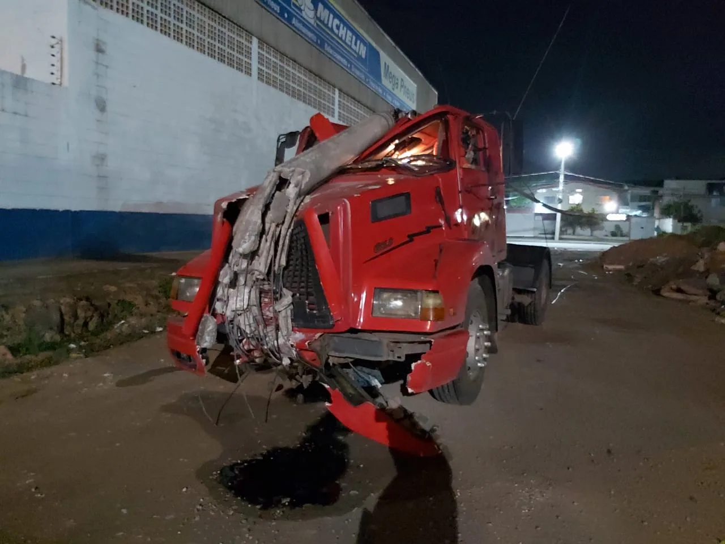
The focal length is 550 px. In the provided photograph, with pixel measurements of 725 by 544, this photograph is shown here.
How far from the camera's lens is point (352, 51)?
59.8 feet

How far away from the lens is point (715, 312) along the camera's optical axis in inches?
368

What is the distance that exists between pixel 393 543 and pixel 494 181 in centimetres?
403

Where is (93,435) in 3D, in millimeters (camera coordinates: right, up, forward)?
(-2018, -1225, 4121)

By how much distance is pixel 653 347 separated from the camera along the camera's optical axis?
6.96 meters

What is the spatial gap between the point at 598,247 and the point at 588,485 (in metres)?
28.2

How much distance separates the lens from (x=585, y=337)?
7.50 m

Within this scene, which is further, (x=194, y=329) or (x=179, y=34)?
(x=179, y=34)

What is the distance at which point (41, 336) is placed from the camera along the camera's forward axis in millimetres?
6086

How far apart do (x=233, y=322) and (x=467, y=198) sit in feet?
7.96

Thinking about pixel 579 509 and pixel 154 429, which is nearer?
pixel 579 509

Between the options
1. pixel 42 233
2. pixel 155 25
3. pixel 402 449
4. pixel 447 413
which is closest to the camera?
pixel 402 449

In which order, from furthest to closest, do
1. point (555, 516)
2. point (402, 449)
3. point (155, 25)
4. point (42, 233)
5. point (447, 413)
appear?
point (155, 25)
point (42, 233)
point (447, 413)
point (402, 449)
point (555, 516)

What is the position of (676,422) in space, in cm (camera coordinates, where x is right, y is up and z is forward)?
(255, -122, 447)

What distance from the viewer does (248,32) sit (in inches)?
516

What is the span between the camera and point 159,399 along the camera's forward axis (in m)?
4.89

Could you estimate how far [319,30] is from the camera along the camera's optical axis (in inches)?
626

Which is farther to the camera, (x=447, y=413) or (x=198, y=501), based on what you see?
(x=447, y=413)

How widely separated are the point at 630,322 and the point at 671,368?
2.77 metres

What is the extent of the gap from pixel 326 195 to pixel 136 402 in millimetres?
2579

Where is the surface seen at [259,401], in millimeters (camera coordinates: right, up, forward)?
(-916, -1147, 4871)

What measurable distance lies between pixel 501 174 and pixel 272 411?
11.6ft

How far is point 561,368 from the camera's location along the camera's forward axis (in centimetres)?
599
